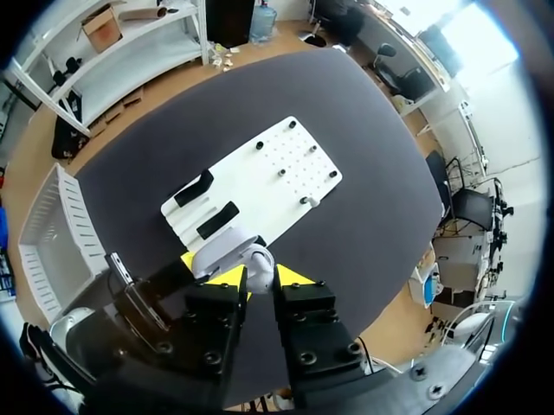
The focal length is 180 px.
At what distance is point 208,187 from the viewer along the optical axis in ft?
0.867

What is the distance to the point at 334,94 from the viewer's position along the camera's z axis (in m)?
0.370

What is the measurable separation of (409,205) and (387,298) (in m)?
0.246

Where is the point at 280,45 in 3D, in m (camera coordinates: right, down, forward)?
(0.130, -1.490, 1.260)

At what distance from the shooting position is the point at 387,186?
14.24 inches

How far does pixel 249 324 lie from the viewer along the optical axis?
0.882ft

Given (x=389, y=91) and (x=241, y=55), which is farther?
(x=389, y=91)

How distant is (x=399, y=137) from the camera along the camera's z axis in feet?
1.314

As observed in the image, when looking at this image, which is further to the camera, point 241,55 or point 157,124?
point 241,55

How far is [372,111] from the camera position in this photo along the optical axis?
39.1 cm

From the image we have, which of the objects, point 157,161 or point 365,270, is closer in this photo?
point 157,161

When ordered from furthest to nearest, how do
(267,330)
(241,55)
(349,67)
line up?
(241,55) → (349,67) → (267,330)

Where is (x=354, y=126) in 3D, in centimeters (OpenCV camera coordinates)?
(20.5, -17.5, 36.5)

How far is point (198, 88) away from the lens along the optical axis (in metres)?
0.309

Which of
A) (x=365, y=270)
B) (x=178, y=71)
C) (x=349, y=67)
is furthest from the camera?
(x=178, y=71)

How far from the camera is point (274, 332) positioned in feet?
0.900

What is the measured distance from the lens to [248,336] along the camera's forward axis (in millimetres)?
264

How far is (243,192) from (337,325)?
0.252 meters

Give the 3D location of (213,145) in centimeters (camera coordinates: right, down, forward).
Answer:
(-9.2, -9.8, 29.9)

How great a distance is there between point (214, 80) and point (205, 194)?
0.250 m

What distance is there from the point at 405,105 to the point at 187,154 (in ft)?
6.831

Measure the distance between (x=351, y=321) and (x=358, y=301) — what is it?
0.163 feet

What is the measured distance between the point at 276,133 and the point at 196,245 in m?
0.238
